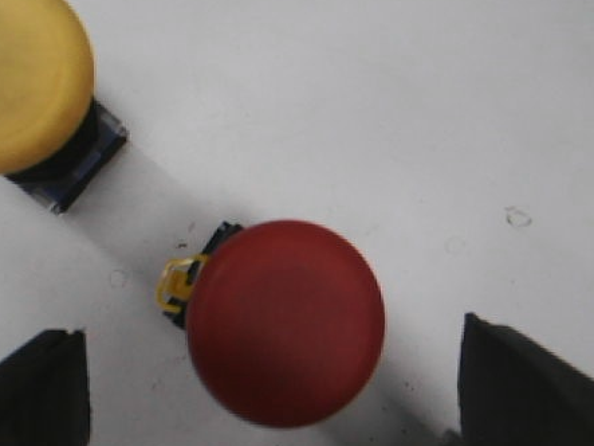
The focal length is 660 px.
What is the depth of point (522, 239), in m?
0.214
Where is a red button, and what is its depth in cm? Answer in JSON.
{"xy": [286, 321], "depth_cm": 12.3}
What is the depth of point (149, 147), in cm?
19.5
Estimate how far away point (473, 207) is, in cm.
21.2
